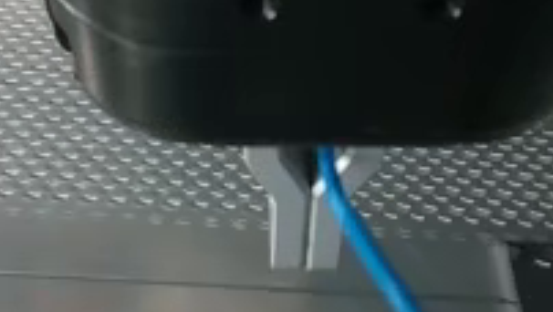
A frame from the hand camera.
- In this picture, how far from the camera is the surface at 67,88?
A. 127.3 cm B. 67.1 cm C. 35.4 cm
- B
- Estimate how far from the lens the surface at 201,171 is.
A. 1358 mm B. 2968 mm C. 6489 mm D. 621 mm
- D
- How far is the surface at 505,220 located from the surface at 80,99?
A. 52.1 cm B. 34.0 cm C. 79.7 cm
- B
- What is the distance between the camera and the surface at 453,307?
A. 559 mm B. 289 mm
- A
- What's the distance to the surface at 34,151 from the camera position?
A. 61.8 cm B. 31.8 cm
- A
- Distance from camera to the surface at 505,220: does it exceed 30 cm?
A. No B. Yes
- B
